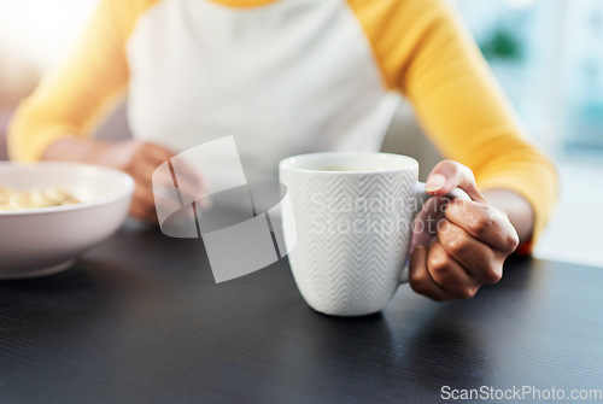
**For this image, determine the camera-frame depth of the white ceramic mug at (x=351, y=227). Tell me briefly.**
That's 51.5 cm.

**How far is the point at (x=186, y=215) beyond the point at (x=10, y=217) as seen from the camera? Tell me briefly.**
The point at (x=186, y=215) is farther by 16.9 cm.

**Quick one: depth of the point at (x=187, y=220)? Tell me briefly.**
The point at (x=187, y=220) sits about 75.0 cm away.

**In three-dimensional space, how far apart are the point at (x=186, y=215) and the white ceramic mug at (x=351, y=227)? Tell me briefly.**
~26.8 cm

